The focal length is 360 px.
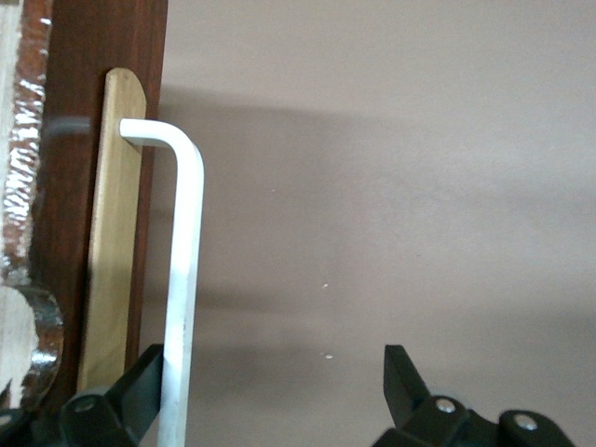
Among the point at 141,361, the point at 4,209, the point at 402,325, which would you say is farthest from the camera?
the point at 402,325

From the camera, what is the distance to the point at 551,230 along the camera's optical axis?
11.01 inches

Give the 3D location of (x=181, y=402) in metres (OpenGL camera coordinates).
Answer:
(-0.046, -0.067, -0.136)

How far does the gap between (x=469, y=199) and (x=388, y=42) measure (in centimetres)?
14.4

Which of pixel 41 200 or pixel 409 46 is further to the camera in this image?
pixel 409 46

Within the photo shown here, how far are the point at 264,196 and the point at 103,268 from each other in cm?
16.1

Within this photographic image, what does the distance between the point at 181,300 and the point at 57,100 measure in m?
0.08

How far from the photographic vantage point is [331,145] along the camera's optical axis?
0.29m

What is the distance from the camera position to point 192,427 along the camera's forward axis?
28.0cm

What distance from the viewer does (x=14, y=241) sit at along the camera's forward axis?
10.9 cm

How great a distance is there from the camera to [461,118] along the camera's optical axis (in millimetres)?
287

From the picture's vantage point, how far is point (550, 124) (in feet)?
0.93

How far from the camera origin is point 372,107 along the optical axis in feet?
0.95

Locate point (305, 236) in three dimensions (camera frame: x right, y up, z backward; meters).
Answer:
(0.004, -0.007, -0.286)

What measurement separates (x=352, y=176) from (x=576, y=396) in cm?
23.9

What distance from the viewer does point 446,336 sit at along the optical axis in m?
0.28

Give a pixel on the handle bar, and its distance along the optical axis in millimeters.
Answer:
[182, 280], 136 millimeters

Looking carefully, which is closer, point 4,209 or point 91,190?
point 4,209
